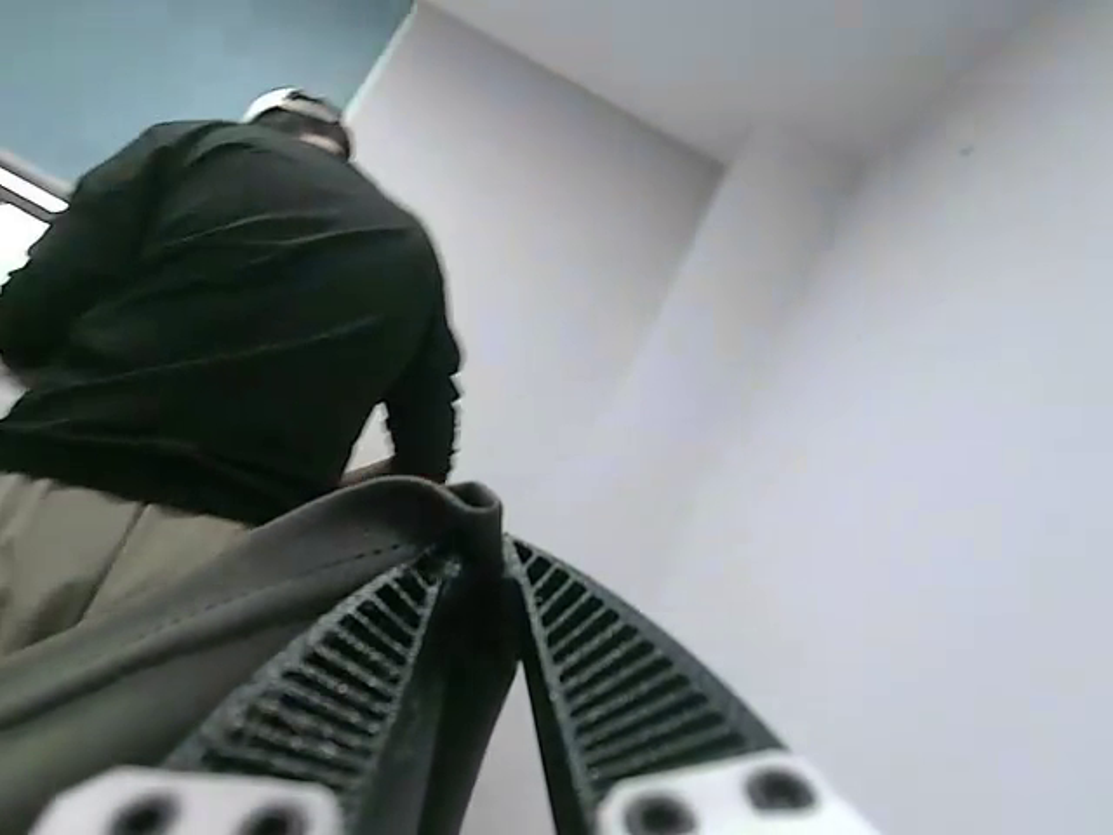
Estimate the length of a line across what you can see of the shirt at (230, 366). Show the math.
Real span ≈ 39.2 cm
Opposite edges: (230, 124), (230, 517)
Span in the image = 517 − 124 = 393 px
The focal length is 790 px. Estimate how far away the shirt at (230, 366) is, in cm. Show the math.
Distance = focal length × real span ÷ span in the image = 790 × 39.2 ÷ 393 = 78.8 cm
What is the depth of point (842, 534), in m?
1.155
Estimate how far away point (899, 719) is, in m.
0.870
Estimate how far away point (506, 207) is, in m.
2.034
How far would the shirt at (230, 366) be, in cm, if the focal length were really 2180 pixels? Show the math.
Distance = focal length × real span ÷ span in the image = 2180 × 39.2 ÷ 393 = 217.4 cm
